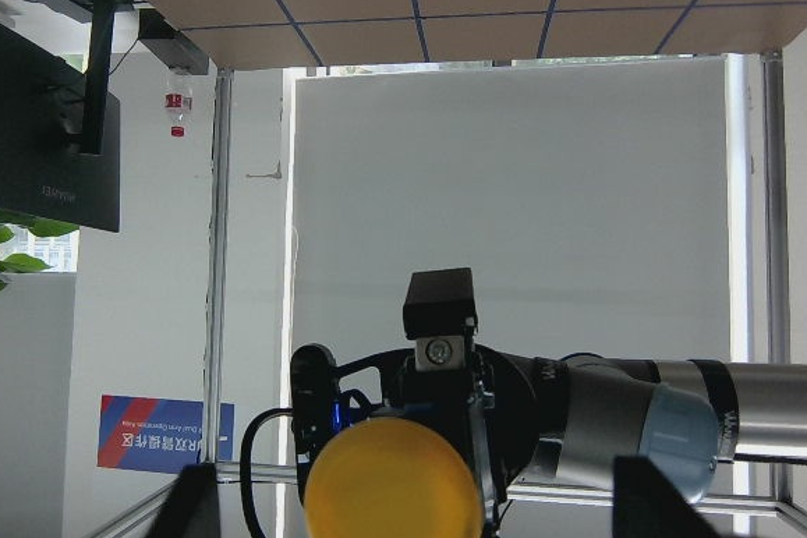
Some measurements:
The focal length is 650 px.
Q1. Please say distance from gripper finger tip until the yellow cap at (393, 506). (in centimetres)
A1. It's 3.6 cm.

